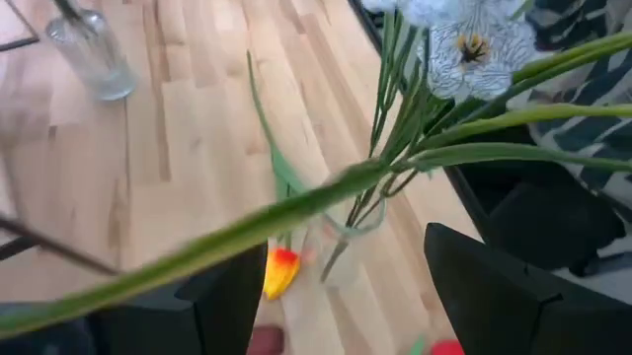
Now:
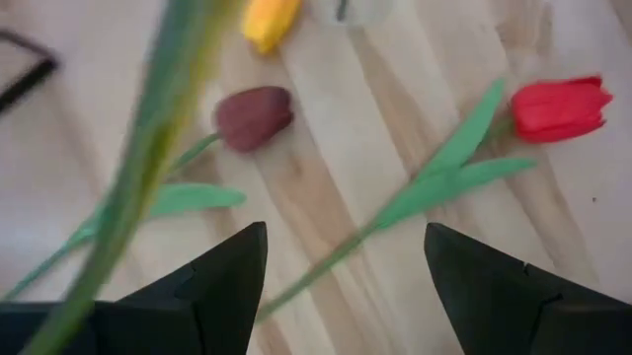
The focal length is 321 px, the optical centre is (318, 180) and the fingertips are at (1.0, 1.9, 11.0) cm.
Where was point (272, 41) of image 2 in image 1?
[277, 293]
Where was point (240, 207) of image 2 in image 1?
out of view
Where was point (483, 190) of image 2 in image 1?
out of view
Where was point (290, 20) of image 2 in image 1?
[291, 282]
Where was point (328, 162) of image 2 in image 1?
out of view
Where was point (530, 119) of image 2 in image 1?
out of view
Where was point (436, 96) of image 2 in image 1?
[382, 341]
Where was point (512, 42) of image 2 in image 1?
[430, 305]
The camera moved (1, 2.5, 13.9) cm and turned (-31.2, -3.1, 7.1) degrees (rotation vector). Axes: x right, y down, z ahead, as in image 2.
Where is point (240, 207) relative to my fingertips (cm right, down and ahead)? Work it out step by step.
In image 1: out of view, so can't triangulate
Depth ≈ 22.3 cm
Right of the camera = (x - centre x) × depth / focal length = (240 - 318) × 22.3 / 321 = -5.4 cm
Down from the camera = (y - centre y) × depth / focal length = (207 - 180) × 22.3 / 321 = 1.9 cm
Offset = (right, down, depth) - fingertips = (-5.4, 1.9, 22.3) - (1.0, 1.9, 11.0) = (-6.4, 0.0, 11.3) cm
Between the fingers? no
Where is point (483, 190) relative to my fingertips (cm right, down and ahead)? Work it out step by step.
In image 1: out of view, so can't triangulate
Depth ≈ 23.3 cm
Right of the camera = (x - centre x) × depth / focal length = (483 - 318) × 23.3 / 321 = 12.0 cm
Down from the camera = (y - centre y) × depth / focal length = (190 - 180) × 23.3 / 321 = 0.7 cm
Offset = (right, down, depth) - fingertips = (12.0, 0.7, 23.3) - (1.0, 1.9, 11.0) = (11.0, -1.2, 12.3) cm
Between the fingers? no
